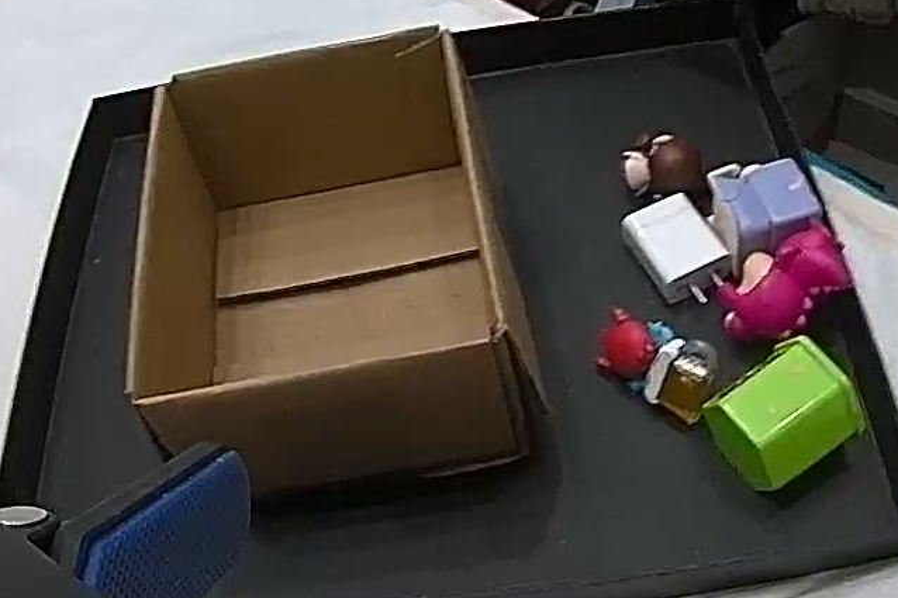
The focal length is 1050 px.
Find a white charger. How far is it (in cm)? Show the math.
Location: (672, 251)
Opposite edges: (648, 205), (705, 287)
Size in pixels = √((705 − 648)² + (287 − 205)²) = 100 px
Physical size ≈ 5.3 cm
Depth = focal length × physical size / size in pixels = 1050 × 5.3 / 100 = 55.6 cm
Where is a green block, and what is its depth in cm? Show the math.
Location: (781, 411)
Opposite edges: (749, 371), (819, 461)
Size in pixels = √((819 − 749)² + (461 − 371)²) = 114 px
Physical size ≈ 5.0 cm
Depth = focal length × physical size / size in pixels = 1050 × 5.0 / 114 = 46.1 cm
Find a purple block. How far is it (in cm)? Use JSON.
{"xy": [762, 196], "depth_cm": 51.4}
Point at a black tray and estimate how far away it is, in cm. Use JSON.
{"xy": [636, 536], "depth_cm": 44.1}
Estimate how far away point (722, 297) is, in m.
0.499
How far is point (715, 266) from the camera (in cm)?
52.0
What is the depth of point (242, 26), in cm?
71.4
